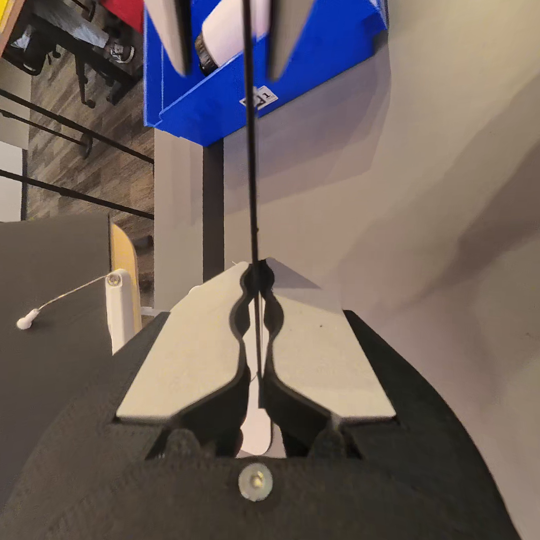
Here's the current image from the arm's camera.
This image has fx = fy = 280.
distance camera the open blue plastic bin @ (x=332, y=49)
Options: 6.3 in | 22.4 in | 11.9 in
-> 11.9 in
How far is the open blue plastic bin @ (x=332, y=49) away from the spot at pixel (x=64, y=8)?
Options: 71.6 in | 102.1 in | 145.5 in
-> 102.1 in
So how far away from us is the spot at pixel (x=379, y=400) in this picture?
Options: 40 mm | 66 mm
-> 66 mm
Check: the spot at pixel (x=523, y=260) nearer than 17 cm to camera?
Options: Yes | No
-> No
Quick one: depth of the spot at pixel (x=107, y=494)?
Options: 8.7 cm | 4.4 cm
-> 4.4 cm
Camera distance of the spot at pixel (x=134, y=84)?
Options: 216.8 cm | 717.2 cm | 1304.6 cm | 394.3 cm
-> 216.8 cm
